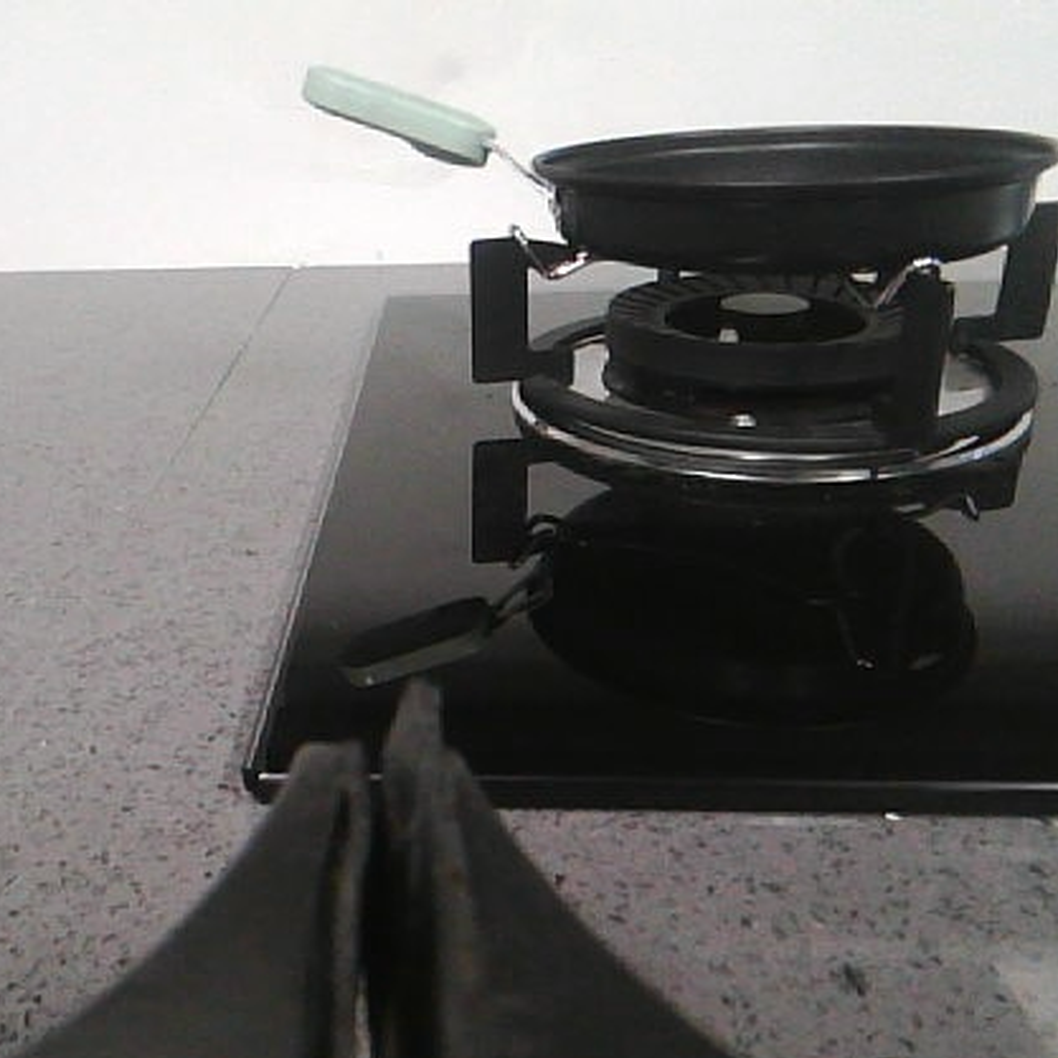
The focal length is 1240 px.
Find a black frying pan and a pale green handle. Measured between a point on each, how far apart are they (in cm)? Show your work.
Black frying pan: at (759, 216), depth ≈ 35.2 cm
Pale green handle: at (445, 133), depth ≈ 39.6 cm
Gap in the image plane ≈ 9.5 cm
Depth gap = 39.6 - 35.2 = 4.4 cm
Total distance = √(gap in the image plane² + depth gap²) = √(9.5² + 4.4²) = 10.5 cm
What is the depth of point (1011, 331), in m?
0.47
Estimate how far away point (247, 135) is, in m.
0.69
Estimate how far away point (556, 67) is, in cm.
66.3
